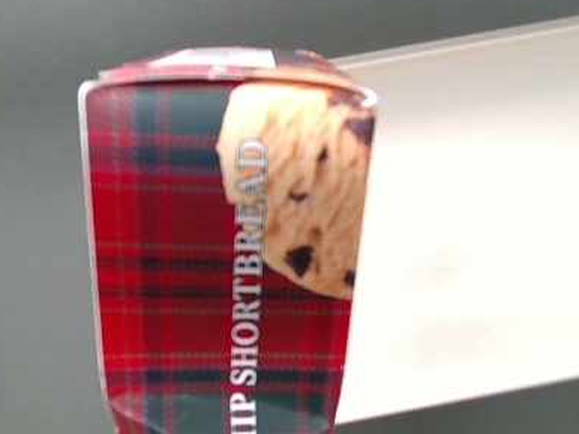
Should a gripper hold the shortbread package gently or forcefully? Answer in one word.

Gently

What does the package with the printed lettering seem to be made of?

It seems to be made of thin cardboard.

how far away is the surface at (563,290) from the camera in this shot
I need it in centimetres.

48

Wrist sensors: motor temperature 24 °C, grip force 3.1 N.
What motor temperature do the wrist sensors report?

The motor temperature is 24 °C.

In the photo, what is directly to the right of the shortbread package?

A plain white, flat-looking object

